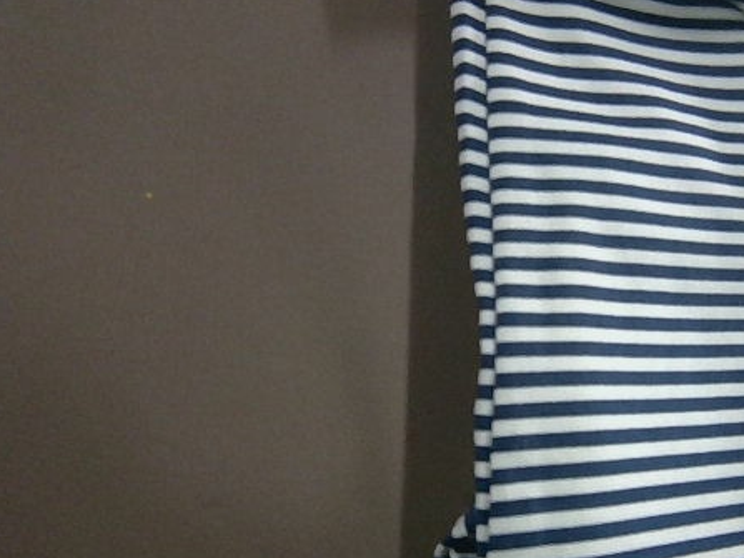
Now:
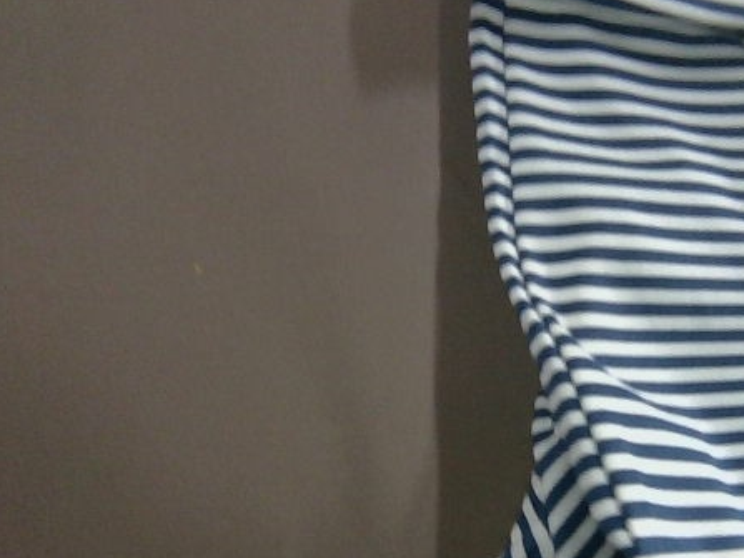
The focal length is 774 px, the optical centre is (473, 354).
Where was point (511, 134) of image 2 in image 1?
[490, 86]
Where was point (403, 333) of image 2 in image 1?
[374, 281]
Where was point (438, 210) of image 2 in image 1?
[413, 156]
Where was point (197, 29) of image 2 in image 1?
out of view
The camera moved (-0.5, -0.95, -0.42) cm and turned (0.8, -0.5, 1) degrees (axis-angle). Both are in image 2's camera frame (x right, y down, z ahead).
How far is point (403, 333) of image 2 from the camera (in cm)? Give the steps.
Match in image 1: (374, 281)
Lens distortion: small
Corrected for the turn = (374, 281) rotated by (-0.8, 0.5, -1) degrees = (380, 294)
Disparity in y = 294 − 333 = -39 px
Pixels from centre = 294 − 354 = -60 px
Depth = (focal length × move down − pixels from centre × move ahead) ÷ disparity = (774 × (-0.95) − (-60) × (-0.42)) ÷ (-39) = (-735.3 − 25.2) ÷ (-39) = -760.5 ÷ (-39) = 19.5 cm
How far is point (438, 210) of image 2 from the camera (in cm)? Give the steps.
Match in image 1: (413, 156)
Lens distortion: small
Corrected for the turn = (413, 156) rotated by (-0.8, 0.5, -1) degrees = (417, 169)
Disparity in y = 169 − 210 = -41 px
Pixels from centre = 169 − 354 = -185 px
Depth = (focal length × move down − pixels from centre × move ahead) ÷ disparity = (774 × (-0.95) − (-185) × (-0.42)) ÷ (-41) = (-735.3 − 77.7) ÷ (-41) = -813 ÷ (-41) = 19.8 cm
